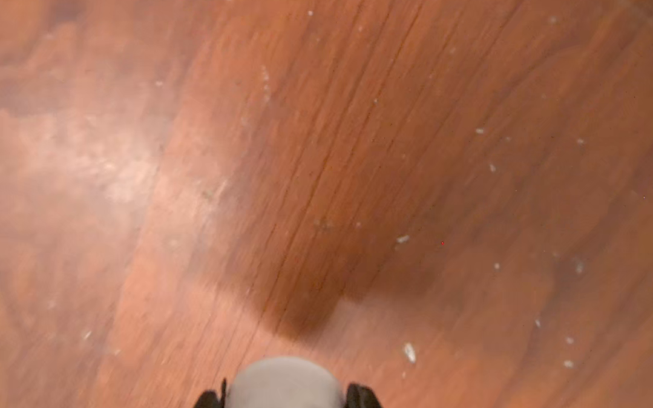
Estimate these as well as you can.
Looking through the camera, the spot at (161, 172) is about 10.3 cm away.
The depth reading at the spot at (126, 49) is 9.2 cm.
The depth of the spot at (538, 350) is 13.0 cm.
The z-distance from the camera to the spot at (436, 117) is 10.2 cm.
